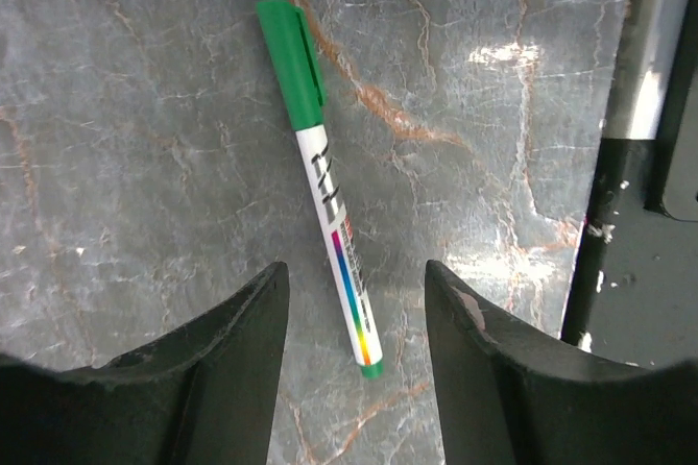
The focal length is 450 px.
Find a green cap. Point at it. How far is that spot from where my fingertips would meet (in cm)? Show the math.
Where the fingertips would meet: at (354, 272), depth ≈ 14.9 cm
Green cap: at (281, 17), depth ≈ 14.2 cm
Ahead = object depth - fingertip depth = 14.2 - 14.9 = -0.7 cm
Right of the fingertips ≈ -2.3 cm
Down from the fingertips ≈ -8.1 cm
Straight-line distance = √(ahead² + right² + down²) = √((-0.7)² + (-2.3)² + (-8.1)²) = 8.4 cm
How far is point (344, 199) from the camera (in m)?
0.168
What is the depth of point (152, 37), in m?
0.154
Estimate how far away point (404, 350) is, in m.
0.184
